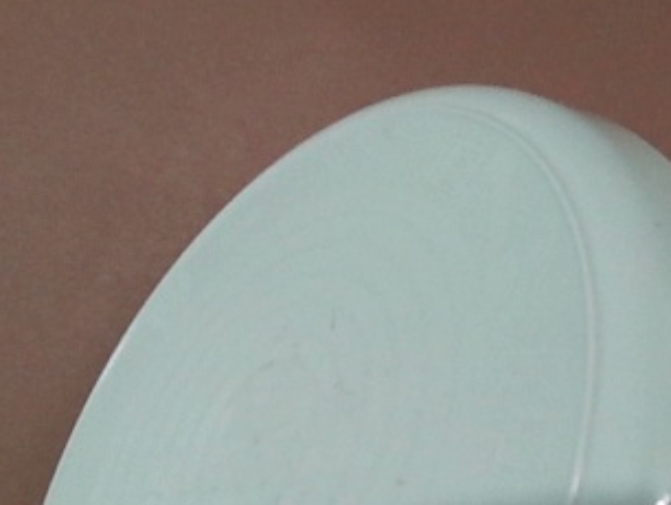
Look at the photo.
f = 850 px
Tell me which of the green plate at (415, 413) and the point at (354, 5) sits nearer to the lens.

The green plate at (415, 413)

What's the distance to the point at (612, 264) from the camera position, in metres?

0.123 m

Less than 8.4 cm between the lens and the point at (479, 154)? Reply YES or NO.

NO

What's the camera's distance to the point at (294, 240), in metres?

0.178 m

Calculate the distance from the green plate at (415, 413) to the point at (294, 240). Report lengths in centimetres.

5.4 cm

